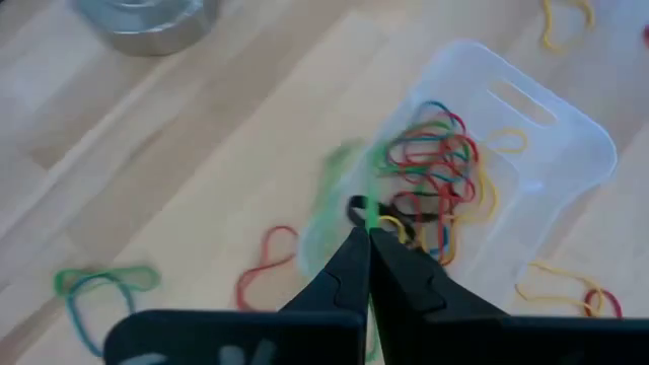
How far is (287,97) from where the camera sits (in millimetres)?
299

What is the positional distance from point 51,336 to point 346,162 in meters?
0.275

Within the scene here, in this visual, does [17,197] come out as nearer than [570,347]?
No

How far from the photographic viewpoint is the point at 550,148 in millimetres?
305

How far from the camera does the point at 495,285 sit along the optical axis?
282 millimetres

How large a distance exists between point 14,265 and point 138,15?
226 mm

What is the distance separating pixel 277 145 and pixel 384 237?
20.9 cm

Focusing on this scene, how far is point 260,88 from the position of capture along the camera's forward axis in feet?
0.981

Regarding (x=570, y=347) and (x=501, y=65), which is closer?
(x=570, y=347)

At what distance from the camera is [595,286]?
0.286m

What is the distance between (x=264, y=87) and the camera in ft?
0.982

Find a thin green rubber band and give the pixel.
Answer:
(372, 199)

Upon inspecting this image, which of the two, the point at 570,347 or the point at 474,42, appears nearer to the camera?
the point at 570,347

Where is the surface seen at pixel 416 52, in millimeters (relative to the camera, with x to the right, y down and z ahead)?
(85, -129, 314)

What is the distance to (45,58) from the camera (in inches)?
11.52

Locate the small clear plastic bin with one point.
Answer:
[568,126]

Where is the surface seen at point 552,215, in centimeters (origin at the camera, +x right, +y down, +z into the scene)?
(20.4, 2.6, 29.5)

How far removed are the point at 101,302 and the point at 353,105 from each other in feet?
0.880

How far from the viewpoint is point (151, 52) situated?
11.50 inches
